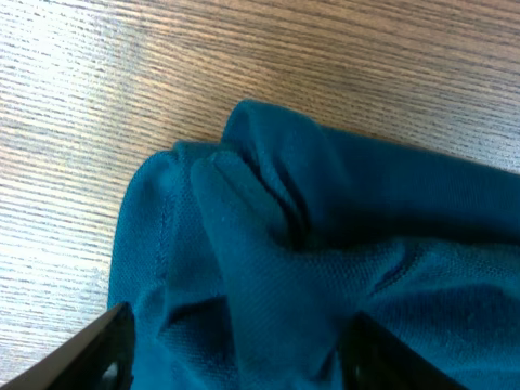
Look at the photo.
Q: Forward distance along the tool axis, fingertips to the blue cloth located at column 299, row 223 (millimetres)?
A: Approx. 35 millimetres.
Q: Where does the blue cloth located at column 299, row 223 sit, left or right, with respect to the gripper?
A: Pretty sure it's right.
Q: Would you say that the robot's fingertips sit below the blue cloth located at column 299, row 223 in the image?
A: Yes.
